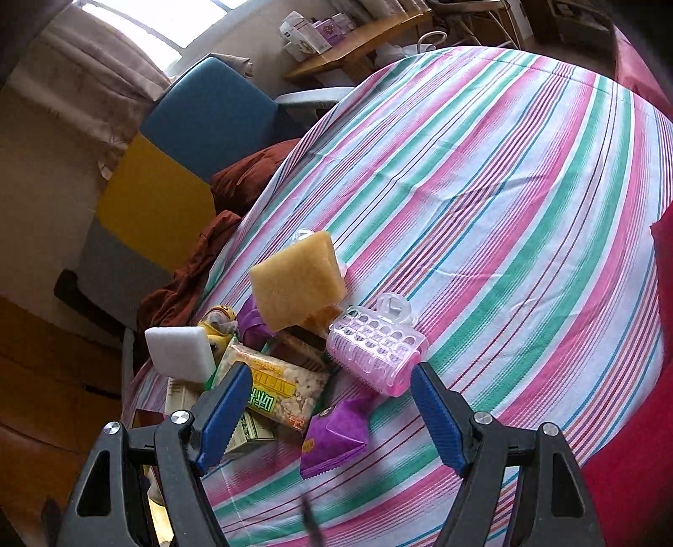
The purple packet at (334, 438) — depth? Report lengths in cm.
13.8
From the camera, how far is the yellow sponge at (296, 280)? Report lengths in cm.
18.9
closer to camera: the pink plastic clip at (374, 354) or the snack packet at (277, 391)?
pink plastic clip
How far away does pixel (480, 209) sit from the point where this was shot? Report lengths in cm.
18.1
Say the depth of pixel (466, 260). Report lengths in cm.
17.5
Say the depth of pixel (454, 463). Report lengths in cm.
6.1
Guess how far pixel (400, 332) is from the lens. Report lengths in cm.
16.0
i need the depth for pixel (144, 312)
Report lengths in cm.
38.0
